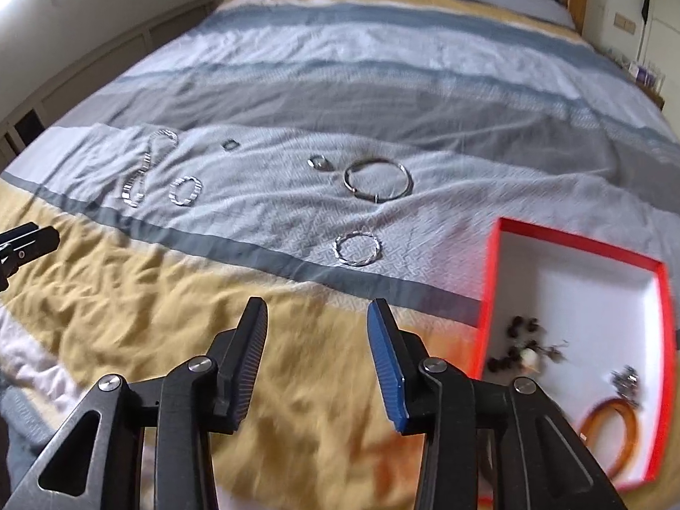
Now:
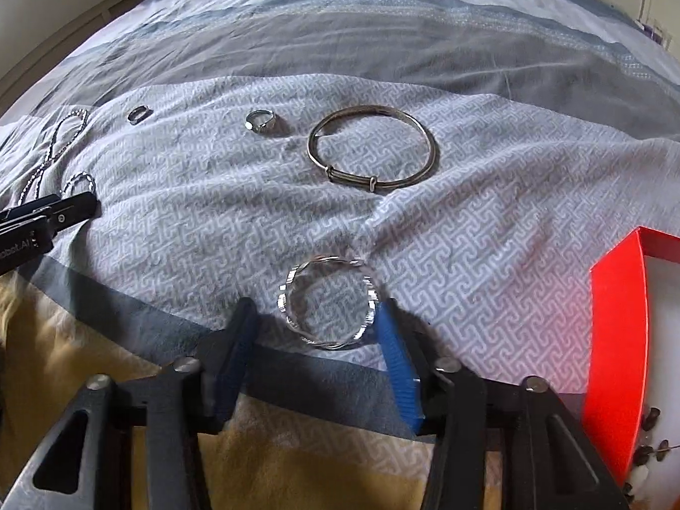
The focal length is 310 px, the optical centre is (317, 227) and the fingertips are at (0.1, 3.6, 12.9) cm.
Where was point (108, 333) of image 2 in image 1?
[234, 261]
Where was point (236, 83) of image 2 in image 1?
[298, 134]
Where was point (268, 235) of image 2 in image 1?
[325, 219]
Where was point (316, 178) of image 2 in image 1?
[348, 195]
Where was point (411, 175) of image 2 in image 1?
[397, 195]
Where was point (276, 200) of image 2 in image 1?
[329, 203]
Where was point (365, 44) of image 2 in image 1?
[378, 113]
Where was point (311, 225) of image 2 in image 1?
[345, 216]
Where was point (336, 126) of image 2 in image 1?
[359, 168]
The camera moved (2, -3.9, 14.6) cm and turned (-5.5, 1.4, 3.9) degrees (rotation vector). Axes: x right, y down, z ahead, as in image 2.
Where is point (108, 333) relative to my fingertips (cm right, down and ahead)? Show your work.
In image 1: (234, 261)
Lens distortion: too large to triangulate
Estimated depth ≈ 11.3 cm
Right of the camera ≈ -9.6 cm
Down from the camera ≈ 4.9 cm
From the fingertips = (right, down, depth) − fingertips = (-9.6, 4.9, 11.3) − (0.1, 3.6, 12.9) = (-9.7, 1.3, -1.6) cm
Between the fingers? no
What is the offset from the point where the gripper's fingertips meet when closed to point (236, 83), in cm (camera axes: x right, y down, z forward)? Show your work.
In image 1: (298, 134)
Lens distortion: too large to triangulate
Estimated depth ≈ 21.2 cm
Right of the camera ≈ -6.2 cm
Down from the camera ≈ -10.9 cm
From the fingertips = (right, down, depth) − fingertips = (-6.2, -10.9, 21.2) − (0.1, 3.6, 12.9) = (-6.3, -14.5, 8.3) cm
Between the fingers? no
